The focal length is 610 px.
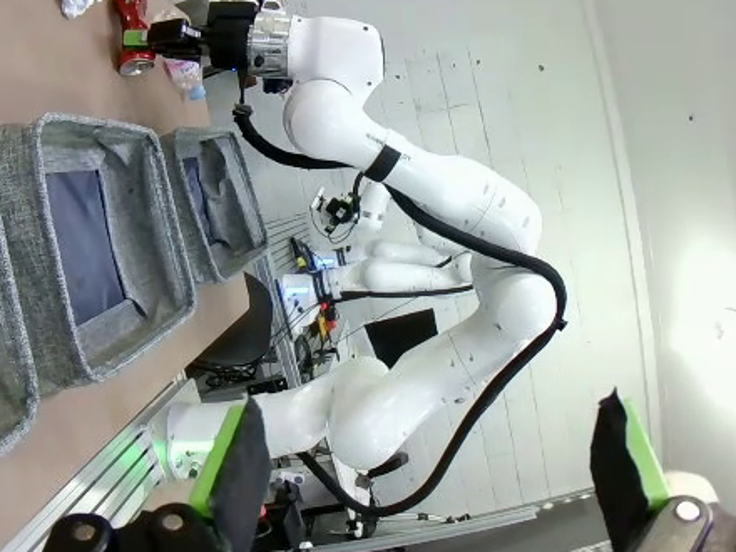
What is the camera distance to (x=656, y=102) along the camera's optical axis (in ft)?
9.109

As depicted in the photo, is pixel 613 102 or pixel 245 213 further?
pixel 613 102

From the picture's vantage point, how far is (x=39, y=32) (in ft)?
1.815

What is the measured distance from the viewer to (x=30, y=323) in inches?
16.98

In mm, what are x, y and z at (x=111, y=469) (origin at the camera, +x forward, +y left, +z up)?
(797, 372, -280)

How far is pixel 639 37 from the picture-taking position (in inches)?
108.27

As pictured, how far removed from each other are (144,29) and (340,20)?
26.9cm

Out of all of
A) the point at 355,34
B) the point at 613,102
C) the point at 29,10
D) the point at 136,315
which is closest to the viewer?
the point at 29,10

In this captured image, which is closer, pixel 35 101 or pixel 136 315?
pixel 35 101

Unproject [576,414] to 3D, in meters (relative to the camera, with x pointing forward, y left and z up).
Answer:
(3.681, -1.327, -0.894)

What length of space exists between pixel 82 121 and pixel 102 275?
0.203 m

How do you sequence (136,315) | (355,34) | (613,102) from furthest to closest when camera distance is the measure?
(613,102)
(355,34)
(136,315)

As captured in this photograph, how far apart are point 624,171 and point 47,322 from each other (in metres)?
3.489

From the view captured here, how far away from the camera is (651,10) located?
8.361 feet

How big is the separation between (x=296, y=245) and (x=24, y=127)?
2068 mm

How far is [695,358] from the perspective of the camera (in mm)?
2889

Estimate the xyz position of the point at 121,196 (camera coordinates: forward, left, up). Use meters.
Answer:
(0.676, 0.292, 0.092)

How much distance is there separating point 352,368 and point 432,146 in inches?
104.29

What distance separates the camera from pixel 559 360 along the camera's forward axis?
3.622m

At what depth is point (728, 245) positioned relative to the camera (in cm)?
239.0

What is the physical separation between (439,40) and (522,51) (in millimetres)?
501

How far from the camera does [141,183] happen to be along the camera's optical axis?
68.1cm

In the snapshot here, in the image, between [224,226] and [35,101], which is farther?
[224,226]
